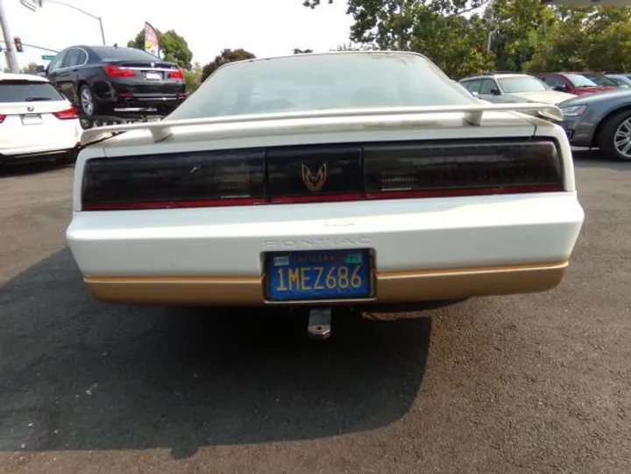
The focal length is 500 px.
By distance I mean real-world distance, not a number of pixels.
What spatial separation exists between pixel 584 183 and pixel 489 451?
5.57 meters

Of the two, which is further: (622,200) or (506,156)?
(622,200)

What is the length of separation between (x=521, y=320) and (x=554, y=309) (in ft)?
0.94

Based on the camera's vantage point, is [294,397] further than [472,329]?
No

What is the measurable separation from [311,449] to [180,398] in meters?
0.68

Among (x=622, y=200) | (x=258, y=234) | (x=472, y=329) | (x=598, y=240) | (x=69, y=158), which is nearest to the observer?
(x=258, y=234)

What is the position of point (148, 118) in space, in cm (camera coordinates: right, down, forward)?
(-360, -256, 1080)

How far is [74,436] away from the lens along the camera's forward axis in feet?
6.63

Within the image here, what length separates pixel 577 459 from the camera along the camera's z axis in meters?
1.81

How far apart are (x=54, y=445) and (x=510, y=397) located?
189cm

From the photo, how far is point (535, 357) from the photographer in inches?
97.7

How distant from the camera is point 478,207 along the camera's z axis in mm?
1968

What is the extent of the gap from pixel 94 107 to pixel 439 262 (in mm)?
9780

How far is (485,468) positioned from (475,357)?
0.77m

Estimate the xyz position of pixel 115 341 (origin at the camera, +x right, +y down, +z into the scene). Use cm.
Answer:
(-111, 57, 276)

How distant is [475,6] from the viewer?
68.0ft

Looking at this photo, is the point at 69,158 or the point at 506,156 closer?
the point at 506,156

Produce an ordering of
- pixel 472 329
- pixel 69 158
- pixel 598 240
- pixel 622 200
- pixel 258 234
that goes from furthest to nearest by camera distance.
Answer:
pixel 69 158 > pixel 622 200 > pixel 598 240 > pixel 472 329 > pixel 258 234

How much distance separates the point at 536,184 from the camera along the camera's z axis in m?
2.01

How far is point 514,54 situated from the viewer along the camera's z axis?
123 feet

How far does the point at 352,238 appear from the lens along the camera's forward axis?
6.28ft

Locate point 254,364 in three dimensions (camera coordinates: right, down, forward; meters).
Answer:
(-0.30, 0.64, 2.49)

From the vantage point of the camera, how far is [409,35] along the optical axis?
20953mm
